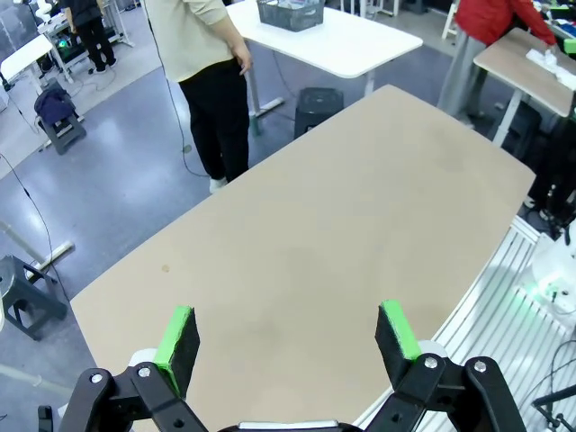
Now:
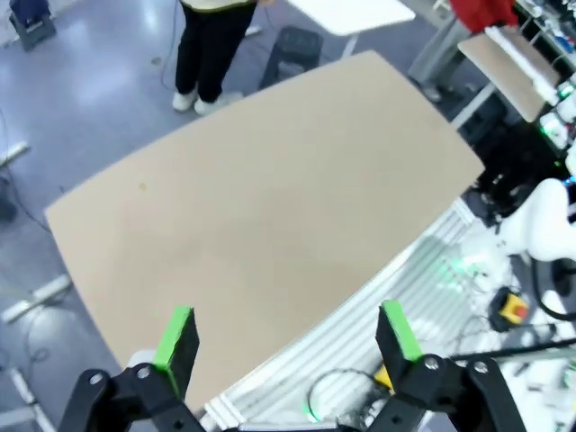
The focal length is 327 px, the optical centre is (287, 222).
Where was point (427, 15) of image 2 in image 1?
[439, 47]
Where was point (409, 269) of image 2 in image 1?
[481, 310]
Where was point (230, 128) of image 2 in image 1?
[252, 193]
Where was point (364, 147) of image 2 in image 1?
[401, 184]
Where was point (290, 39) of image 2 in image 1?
[310, 100]
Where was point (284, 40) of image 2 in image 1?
[305, 103]
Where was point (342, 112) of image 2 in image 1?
[370, 154]
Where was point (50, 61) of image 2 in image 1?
[84, 162]
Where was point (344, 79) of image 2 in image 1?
[365, 120]
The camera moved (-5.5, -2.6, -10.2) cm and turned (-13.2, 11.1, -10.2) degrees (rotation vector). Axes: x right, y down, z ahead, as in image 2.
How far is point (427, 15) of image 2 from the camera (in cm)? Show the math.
In image 1: (439, 47)
Lens distortion: too large to triangulate
Depth ≈ 303.6 cm
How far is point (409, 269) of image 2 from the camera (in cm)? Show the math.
In image 1: (481, 310)
Lens distortion: too large to triangulate
Depth ≈ 93.6 cm
